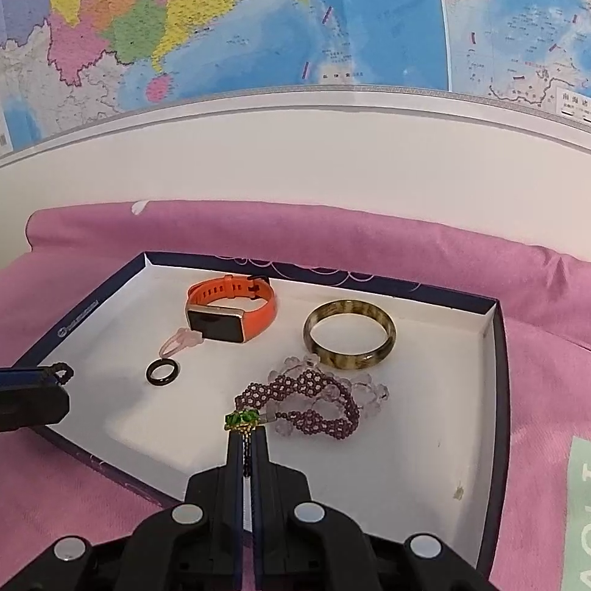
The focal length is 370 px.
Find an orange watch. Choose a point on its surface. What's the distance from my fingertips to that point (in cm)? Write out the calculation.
Where the fingertips would meet: at (245, 452), depth ≈ 12.9 cm
Orange watch: at (232, 325), depth ≈ 24.9 cm
Ahead = object depth - fingertip depth = 24.9 - 12.9 = 12.0 cm
Right of the fingertips ≈ -0.8 cm
Down from the fingertips ≈ -5.2 cm
Straight-line distance = √(ahead² + right² + down²) = √(12.0² + (-0.8)² + (-5.2)²) = 13.1 cm
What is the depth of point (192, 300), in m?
0.280
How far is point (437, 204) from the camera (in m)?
0.265
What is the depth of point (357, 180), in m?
0.291
